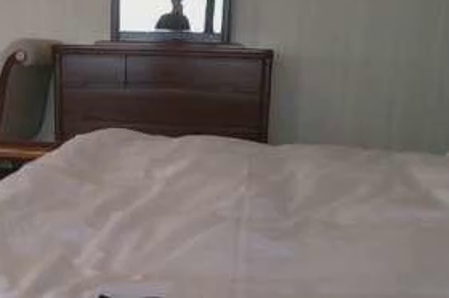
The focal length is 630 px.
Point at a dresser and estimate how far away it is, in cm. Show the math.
Pixel: (173, 90)
Opposite edges: (56, 91), (268, 91)
Span in the image = 268 - 56 = 212 px
Actual span ≈ 110.7 cm
Depth = focal length * actual span / span in the image = 630 * 110.7 / 212 = 329.0 cm
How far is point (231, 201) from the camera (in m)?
1.085
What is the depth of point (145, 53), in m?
3.250
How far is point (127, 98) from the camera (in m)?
3.317
